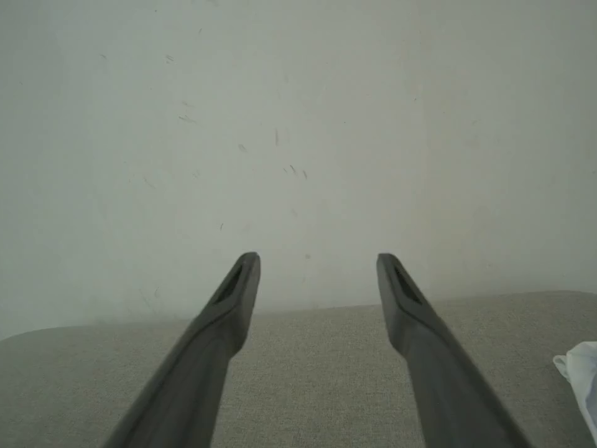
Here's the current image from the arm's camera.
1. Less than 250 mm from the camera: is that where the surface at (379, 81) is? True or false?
false
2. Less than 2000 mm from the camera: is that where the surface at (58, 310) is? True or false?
true
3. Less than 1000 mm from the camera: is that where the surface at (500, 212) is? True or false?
true
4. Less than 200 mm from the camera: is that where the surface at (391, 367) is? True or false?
false
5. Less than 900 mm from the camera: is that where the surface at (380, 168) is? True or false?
true
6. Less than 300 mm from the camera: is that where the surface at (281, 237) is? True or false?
false
